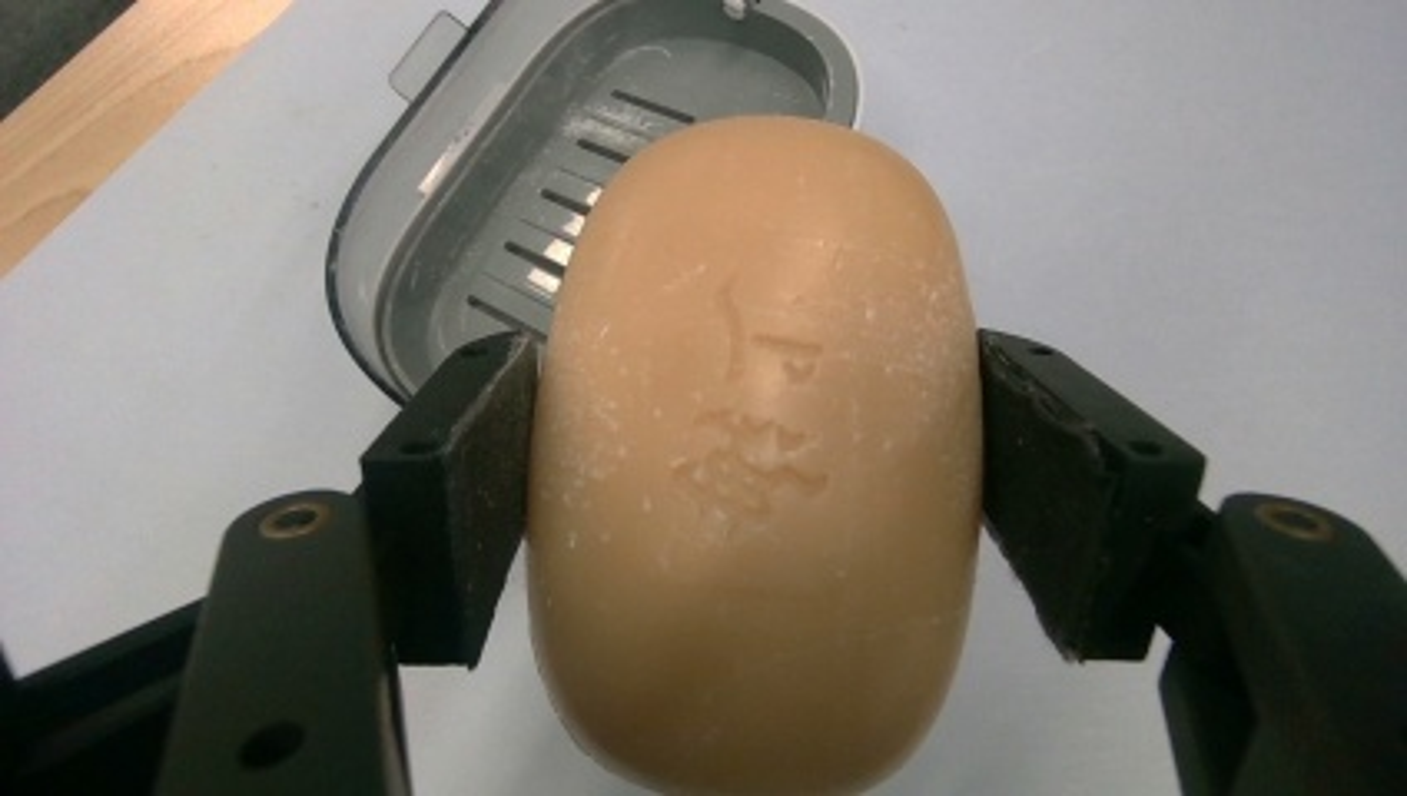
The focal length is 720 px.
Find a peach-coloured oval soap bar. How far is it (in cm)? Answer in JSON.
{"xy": [754, 505], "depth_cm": 7.9}
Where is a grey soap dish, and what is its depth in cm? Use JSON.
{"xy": [569, 77], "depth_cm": 18.2}
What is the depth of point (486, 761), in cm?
17.8
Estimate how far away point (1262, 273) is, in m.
0.201
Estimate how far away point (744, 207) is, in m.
0.091
